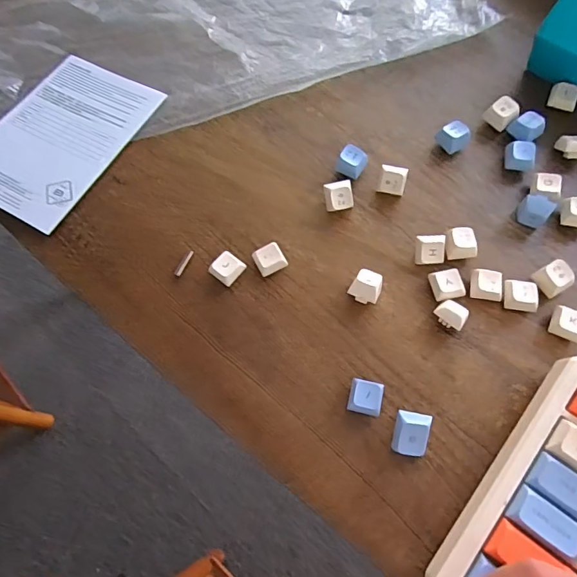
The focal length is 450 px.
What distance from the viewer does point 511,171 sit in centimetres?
30.9

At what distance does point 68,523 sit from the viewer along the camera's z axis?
91.6cm

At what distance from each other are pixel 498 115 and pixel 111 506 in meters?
0.997

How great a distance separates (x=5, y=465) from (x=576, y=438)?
1052 mm

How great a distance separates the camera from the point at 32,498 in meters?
0.921

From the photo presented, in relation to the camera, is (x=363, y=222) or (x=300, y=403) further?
(x=363, y=222)

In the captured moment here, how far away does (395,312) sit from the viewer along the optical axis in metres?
0.277

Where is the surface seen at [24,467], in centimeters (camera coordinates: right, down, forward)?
(-55.6, 37.7, 94.4)

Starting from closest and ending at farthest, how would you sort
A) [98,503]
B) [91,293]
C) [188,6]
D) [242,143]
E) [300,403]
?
[300,403] → [91,293] → [242,143] → [188,6] → [98,503]

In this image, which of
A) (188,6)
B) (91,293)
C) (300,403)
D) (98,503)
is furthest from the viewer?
(98,503)

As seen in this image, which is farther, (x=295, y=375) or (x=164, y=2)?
(x=164, y=2)

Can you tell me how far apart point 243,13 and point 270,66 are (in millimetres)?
69

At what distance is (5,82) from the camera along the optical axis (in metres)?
0.363

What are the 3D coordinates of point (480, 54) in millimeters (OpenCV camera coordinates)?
(152, -185, 353)

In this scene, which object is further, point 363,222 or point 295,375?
point 363,222

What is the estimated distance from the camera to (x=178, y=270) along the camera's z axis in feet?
0.965

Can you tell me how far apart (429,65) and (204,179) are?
19.8 cm

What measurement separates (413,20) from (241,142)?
0.563 ft

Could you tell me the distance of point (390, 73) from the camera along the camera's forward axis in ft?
1.143

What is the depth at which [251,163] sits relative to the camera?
32.7 centimetres

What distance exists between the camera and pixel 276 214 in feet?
1.017

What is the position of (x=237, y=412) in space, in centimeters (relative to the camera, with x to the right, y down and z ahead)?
(-2.9, 7.2, 26.0)

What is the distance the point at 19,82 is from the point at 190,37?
145 mm
